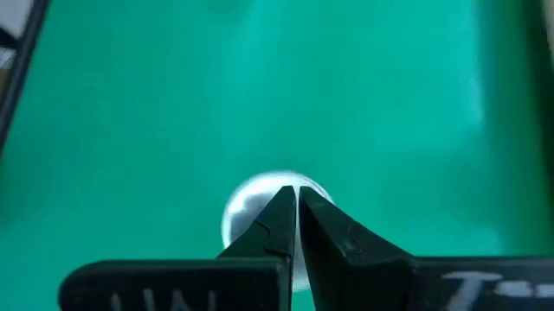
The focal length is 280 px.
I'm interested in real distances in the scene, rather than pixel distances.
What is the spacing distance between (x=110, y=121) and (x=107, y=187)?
5.9cm

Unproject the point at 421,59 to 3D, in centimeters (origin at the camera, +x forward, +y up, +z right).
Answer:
(29.9, 10.2, 15.5)

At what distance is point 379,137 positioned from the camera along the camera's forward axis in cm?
27.7

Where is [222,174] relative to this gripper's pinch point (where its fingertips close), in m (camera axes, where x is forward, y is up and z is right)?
(0.145, 0.001, -0.058)

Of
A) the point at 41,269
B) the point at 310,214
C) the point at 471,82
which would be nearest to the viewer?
the point at 310,214

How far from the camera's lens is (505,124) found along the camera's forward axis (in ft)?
0.97

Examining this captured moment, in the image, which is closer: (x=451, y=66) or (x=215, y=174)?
(x=215, y=174)

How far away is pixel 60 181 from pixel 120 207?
0.186ft

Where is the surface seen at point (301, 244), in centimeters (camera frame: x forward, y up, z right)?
(9.8, -3.1, 0.9)

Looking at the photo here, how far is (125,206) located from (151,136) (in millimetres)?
65

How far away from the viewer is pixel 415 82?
29.3 cm

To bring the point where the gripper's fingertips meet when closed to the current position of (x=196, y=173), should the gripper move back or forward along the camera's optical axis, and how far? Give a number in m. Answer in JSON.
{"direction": "forward", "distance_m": 0.143}

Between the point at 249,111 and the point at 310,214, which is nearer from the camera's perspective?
the point at 310,214

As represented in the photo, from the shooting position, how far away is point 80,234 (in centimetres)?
23.5

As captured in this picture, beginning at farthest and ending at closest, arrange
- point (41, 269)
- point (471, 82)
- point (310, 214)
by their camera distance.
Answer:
point (471, 82) > point (41, 269) > point (310, 214)

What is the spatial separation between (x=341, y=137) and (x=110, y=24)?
248 mm

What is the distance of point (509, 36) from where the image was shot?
1.035 feet

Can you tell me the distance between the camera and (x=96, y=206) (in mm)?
240

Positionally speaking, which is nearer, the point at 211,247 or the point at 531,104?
the point at 211,247

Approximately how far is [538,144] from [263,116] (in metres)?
0.29

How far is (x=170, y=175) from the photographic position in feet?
0.82

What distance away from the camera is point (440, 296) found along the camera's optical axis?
3.6cm

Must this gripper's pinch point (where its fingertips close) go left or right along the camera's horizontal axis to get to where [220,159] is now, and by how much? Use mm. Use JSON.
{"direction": "left", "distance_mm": 60}

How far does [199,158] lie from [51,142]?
129 mm

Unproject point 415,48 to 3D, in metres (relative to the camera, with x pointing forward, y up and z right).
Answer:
(0.300, 0.114, 0.150)

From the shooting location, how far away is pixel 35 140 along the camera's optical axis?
24.4 cm

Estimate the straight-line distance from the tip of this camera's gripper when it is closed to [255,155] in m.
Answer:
0.15
